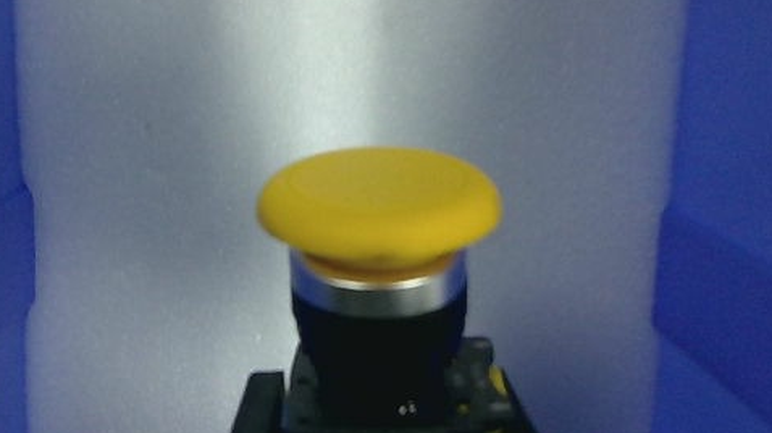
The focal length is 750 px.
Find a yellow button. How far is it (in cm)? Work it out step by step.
Location: (364, 209)
Edges: (259, 208), (501, 208)
Apparent span = 501 − 259 = 242 px
True span ≈ 4.4 cm
Distance from the camera = focal length × true span ÷ apparent span = 750 × 4.4 ÷ 242 = 13.6 cm
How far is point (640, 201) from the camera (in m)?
0.200
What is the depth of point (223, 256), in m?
0.206
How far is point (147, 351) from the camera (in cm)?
21.0
